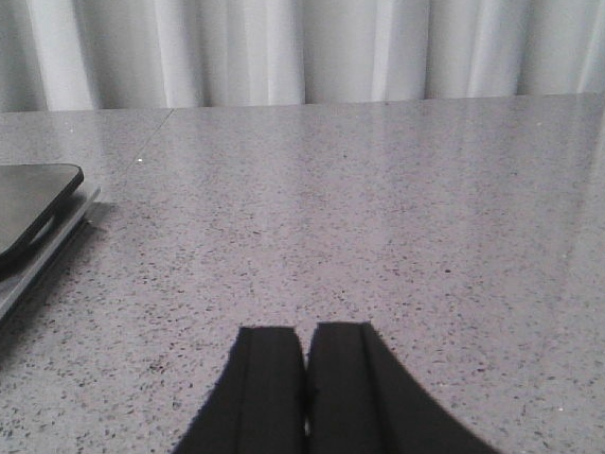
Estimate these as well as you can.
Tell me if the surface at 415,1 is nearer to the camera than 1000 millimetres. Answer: yep
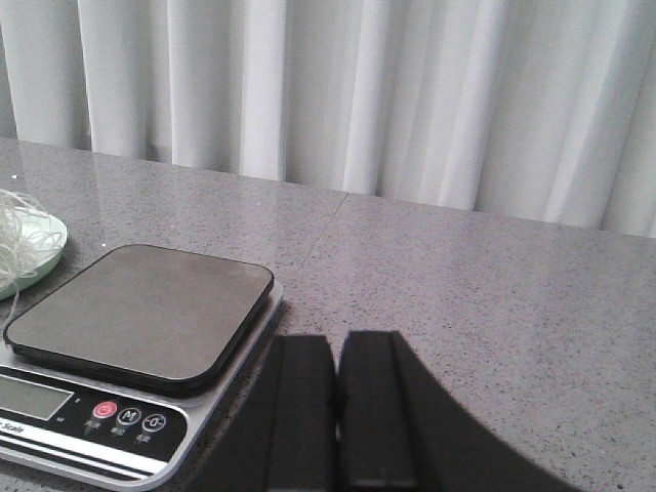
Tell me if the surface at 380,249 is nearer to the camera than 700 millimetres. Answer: yep
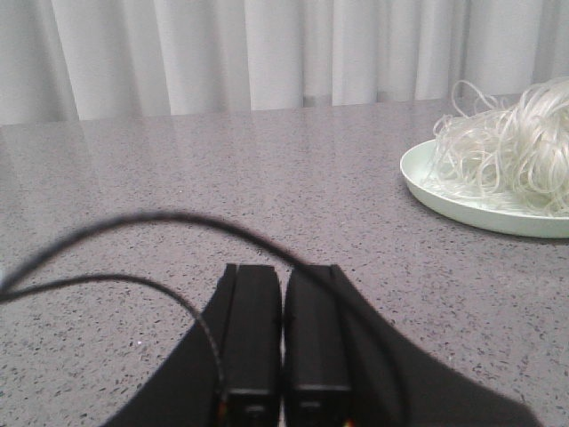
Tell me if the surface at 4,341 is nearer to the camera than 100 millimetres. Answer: nope
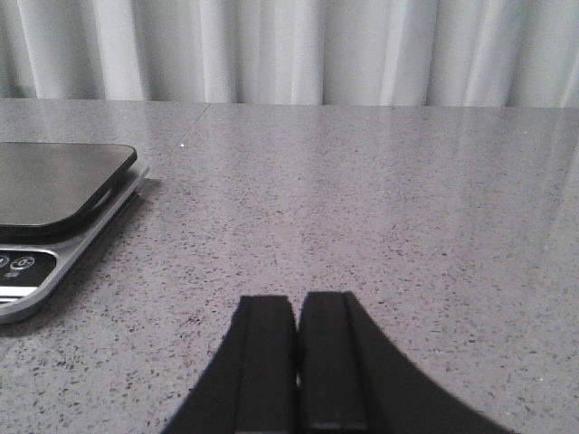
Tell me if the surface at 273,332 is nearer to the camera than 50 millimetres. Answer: nope
